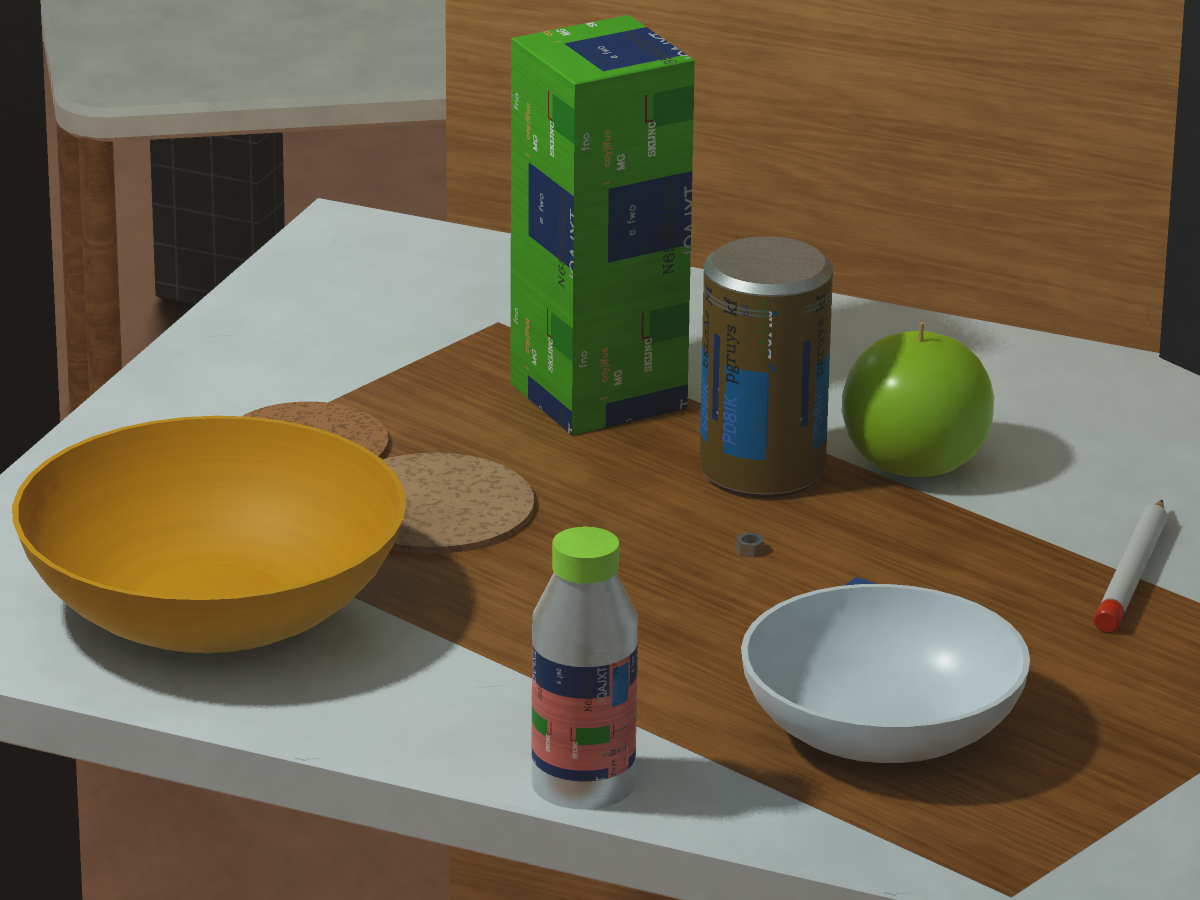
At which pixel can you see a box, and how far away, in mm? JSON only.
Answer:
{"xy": [601, 222], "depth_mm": 2479}

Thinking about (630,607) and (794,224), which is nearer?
(630,607)

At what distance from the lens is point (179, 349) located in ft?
8.59

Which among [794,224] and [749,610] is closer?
[749,610]

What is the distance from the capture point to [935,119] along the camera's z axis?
285.6 centimetres

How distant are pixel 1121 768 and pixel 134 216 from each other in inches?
104.26

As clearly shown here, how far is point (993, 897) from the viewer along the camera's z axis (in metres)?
2.13

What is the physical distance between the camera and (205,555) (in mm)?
2396

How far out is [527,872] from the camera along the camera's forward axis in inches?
126.70

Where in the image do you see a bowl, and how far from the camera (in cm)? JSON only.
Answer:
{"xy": [884, 670], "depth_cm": 229.6}

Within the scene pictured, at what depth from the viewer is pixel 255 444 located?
7.922 feet

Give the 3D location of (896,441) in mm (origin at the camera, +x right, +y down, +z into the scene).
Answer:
(152, -4, 2453)

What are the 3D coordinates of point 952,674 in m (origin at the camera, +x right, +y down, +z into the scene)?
(0.169, 0.108, 2.286)

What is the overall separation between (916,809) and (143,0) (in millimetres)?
1994

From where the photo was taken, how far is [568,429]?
2.53 metres

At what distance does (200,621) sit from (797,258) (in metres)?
0.39

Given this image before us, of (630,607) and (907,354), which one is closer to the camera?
(630,607)

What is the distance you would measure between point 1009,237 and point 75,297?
1624 millimetres

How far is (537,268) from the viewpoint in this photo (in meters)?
2.52
